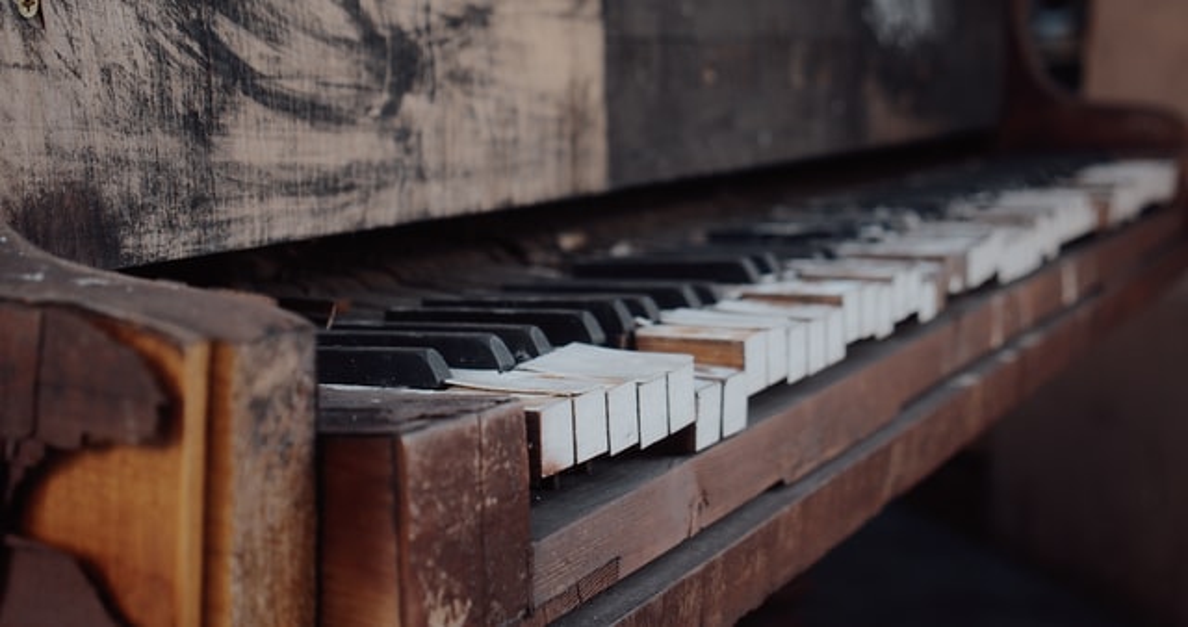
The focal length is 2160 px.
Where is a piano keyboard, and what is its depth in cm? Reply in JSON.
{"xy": [726, 307], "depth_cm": 186.6}
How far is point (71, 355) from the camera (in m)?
1.208
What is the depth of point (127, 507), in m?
1.215
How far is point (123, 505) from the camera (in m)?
1.216
